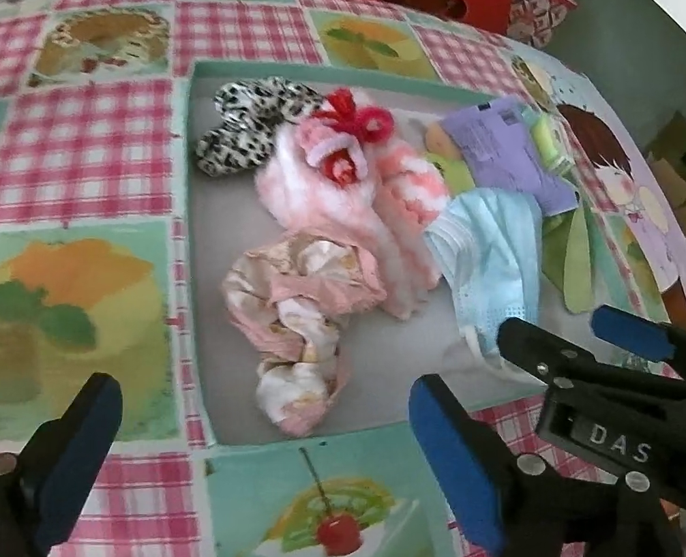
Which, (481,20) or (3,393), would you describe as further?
(481,20)

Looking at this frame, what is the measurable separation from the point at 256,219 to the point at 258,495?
0.463 feet

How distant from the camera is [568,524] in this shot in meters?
0.062

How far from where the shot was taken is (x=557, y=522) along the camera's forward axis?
62 mm

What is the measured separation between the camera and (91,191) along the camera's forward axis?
7.99 inches

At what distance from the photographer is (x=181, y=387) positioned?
17.6 cm

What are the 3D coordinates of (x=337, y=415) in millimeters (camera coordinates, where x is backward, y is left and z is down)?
(-189, 1, 64)

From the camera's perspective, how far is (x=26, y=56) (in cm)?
23.2

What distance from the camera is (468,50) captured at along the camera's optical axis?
0.410 meters

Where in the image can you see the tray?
(197, 277)

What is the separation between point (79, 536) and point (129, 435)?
0.055m

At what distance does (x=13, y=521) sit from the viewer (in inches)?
1.84

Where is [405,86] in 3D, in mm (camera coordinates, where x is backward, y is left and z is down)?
(-294, -52, -144)

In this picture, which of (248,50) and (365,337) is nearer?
(365,337)

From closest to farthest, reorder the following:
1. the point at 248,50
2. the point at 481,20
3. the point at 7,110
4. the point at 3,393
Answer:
the point at 3,393
the point at 7,110
the point at 248,50
the point at 481,20

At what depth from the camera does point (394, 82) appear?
11.34 inches

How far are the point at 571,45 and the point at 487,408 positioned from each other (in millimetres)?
1108

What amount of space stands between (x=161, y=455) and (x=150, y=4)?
369 millimetres
